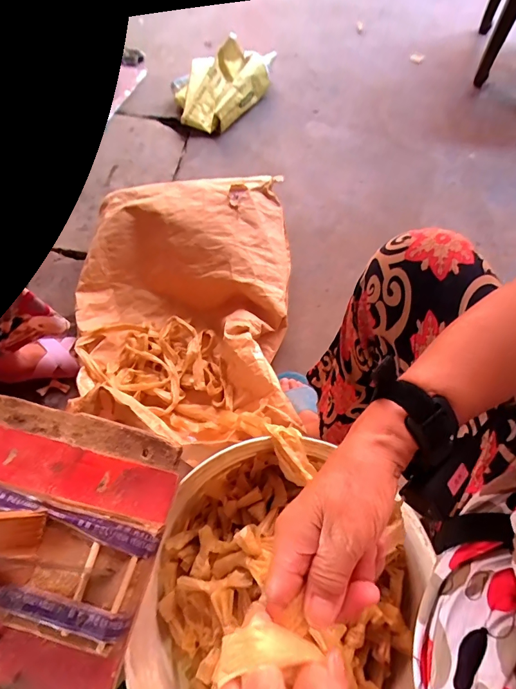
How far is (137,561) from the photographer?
0.29 meters

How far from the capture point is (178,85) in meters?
1.08

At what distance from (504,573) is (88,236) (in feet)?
3.43

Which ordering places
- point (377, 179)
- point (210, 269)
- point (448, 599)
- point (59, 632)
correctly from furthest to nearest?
point (377, 179)
point (210, 269)
point (448, 599)
point (59, 632)

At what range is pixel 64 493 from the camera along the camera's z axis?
33.0 cm

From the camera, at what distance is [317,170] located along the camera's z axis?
39.71 inches

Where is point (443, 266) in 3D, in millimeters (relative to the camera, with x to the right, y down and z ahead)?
(193, -81, 401)

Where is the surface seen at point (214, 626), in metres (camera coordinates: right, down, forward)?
(-0.043, 0.278, 0.379)

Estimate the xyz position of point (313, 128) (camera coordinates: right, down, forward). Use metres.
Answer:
(0.158, -0.615, 1.096)

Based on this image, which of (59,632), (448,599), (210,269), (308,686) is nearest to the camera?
(308,686)

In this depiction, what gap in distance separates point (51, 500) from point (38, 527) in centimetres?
2.1

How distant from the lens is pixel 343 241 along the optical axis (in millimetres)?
942

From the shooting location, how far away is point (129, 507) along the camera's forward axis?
322 millimetres

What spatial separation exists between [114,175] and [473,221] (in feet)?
3.13

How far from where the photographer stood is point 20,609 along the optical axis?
0.903ft

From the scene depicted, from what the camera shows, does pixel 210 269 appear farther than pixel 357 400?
Yes

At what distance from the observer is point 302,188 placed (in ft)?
3.24

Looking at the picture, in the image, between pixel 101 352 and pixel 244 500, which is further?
pixel 101 352

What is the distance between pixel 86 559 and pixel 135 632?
14.4cm

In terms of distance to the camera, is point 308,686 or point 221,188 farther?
point 221,188

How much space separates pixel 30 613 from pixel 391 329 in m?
0.40

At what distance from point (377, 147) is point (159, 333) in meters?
0.80

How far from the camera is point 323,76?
1.05 m
